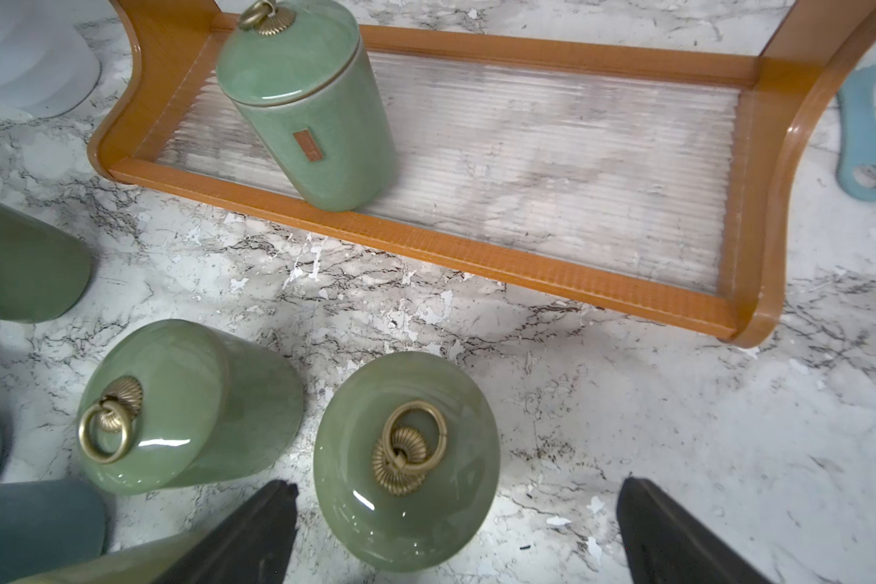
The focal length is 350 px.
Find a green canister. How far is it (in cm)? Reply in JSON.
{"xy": [293, 65], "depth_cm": 17.0}
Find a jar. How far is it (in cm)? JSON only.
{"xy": [406, 484], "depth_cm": 11.7}
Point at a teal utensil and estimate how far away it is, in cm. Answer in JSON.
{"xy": [855, 142], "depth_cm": 22.6}
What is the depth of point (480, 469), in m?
0.125
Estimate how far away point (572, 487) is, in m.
0.189
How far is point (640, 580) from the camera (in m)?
0.084
